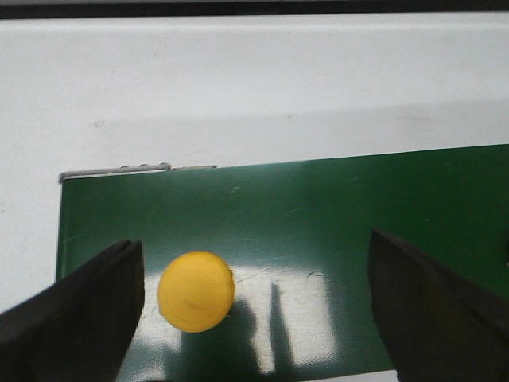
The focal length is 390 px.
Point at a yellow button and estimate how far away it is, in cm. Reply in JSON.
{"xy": [196, 290], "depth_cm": 16.9}
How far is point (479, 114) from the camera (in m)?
0.39
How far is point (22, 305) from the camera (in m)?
0.07
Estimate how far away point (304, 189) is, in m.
0.28
